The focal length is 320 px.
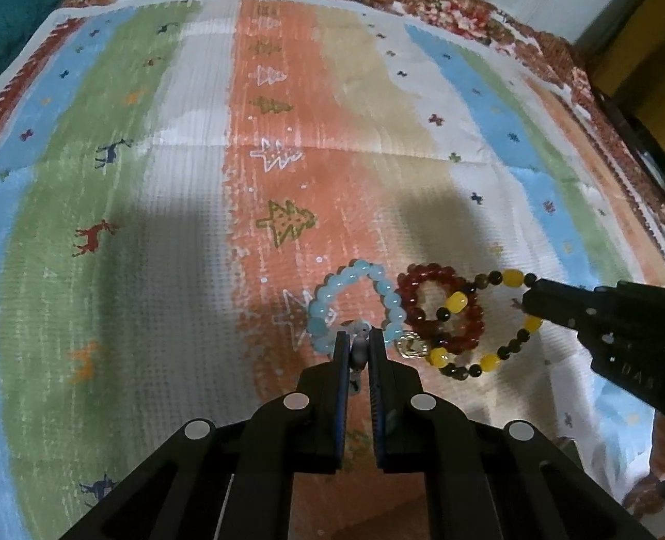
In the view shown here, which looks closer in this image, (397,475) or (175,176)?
(397,475)

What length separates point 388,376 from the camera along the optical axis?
0.295 feet

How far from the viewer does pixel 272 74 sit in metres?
0.298

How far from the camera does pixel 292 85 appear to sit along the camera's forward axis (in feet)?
0.973

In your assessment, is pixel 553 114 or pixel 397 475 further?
pixel 553 114

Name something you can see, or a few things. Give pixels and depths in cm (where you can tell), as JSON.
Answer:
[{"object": "small gold charm", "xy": [412, 347], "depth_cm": 20.3}, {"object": "striped cloth", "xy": [145, 233], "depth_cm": 18.6}, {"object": "dark red bracelet", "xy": [434, 279]}, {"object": "yellow-and-black bead bracelet", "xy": [507, 279]}, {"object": "light blue bracelet", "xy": [352, 279]}]

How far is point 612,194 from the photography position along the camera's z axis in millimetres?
462

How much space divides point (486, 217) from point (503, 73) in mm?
523

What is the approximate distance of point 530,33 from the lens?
2.249ft

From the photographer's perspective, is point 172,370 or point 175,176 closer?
point 172,370

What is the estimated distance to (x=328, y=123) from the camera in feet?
0.919

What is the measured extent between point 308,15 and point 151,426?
55.8cm

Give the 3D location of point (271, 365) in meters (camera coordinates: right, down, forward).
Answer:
(-0.035, 0.054, 0.173)

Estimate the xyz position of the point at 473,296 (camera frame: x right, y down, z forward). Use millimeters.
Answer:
(111, 21, 232)

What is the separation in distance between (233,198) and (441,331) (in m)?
0.176

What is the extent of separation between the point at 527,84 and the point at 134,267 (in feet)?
2.775

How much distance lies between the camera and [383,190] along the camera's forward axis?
260 mm

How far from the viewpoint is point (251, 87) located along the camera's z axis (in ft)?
0.911
